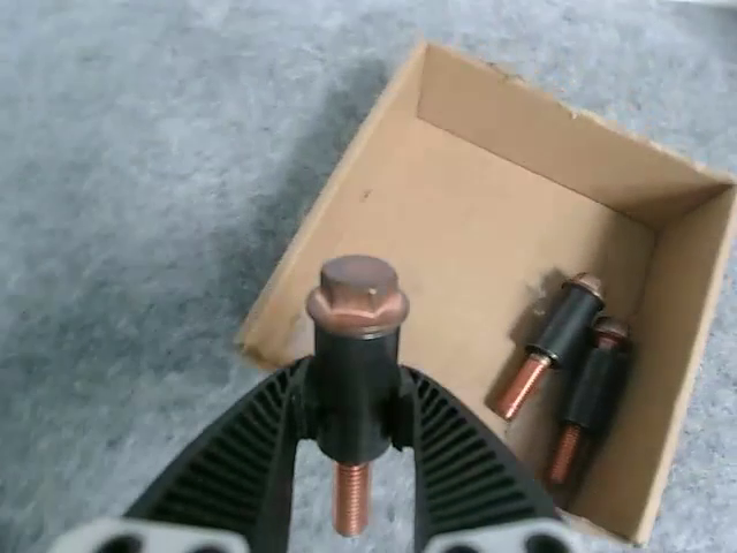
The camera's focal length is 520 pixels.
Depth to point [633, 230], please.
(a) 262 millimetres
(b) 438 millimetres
a
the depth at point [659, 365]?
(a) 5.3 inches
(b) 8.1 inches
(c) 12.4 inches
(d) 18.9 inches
b
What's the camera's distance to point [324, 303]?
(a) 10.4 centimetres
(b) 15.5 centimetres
a
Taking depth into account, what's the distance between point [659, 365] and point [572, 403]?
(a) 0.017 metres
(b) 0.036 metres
b
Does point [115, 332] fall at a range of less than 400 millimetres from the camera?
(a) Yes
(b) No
a
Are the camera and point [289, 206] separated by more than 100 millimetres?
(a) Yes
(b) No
a
